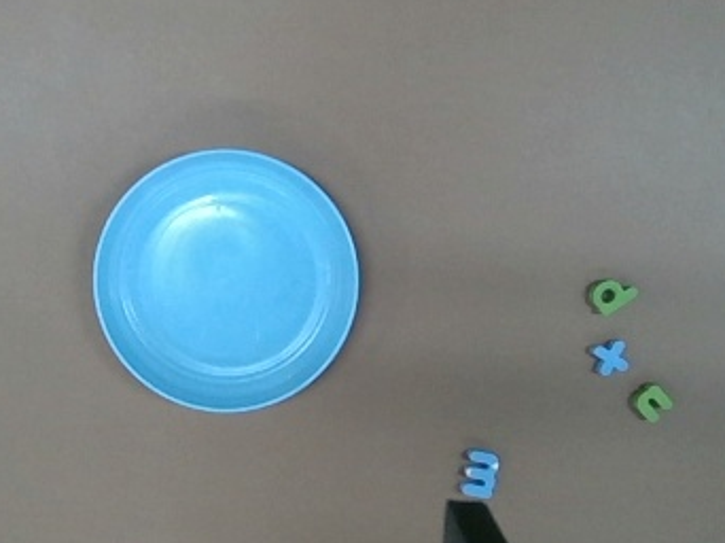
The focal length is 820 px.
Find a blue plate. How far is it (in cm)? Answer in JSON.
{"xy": [225, 257], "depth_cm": 63.8}
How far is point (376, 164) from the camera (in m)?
0.637
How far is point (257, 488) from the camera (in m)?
0.658
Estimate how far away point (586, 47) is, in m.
0.628
